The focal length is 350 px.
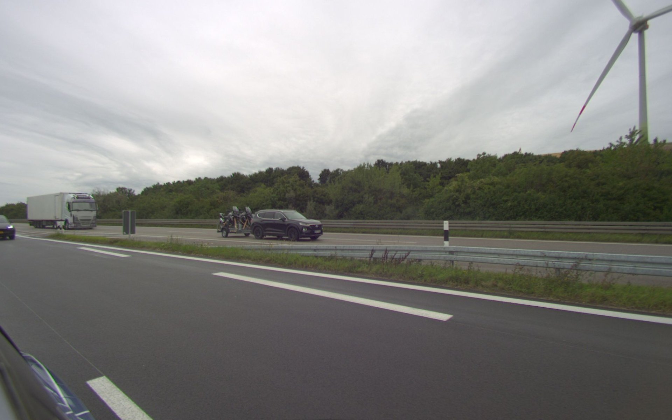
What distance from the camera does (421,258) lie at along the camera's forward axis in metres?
7.90

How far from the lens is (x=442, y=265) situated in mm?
7730

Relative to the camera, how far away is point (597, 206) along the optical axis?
19.0 m

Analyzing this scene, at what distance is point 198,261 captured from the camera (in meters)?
11.0

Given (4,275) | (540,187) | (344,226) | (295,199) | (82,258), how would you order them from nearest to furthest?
(4,275)
(82,258)
(540,187)
(344,226)
(295,199)

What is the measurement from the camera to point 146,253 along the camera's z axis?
1357 cm

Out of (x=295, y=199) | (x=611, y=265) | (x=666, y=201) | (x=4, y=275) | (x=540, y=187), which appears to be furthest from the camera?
(x=295, y=199)

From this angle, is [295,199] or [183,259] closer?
[183,259]

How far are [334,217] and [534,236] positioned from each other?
15095mm

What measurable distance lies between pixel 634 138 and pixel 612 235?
29.3ft

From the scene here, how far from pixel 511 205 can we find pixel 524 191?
154 centimetres

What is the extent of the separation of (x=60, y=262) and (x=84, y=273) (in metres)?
3.60

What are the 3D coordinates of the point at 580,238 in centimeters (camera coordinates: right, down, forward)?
(1211, 138, 1694)

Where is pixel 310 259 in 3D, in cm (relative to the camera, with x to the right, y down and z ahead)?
(-56, 136, 956)

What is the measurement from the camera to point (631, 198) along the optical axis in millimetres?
18478

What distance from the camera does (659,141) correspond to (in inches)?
817

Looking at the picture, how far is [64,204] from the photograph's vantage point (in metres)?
38.9

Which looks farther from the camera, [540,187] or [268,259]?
[540,187]

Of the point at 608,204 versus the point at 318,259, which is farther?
the point at 608,204

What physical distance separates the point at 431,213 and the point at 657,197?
12187 millimetres

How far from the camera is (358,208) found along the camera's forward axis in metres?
28.0

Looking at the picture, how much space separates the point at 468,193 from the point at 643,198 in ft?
28.5

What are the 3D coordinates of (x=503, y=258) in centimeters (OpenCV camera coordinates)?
(341, 96, 689)
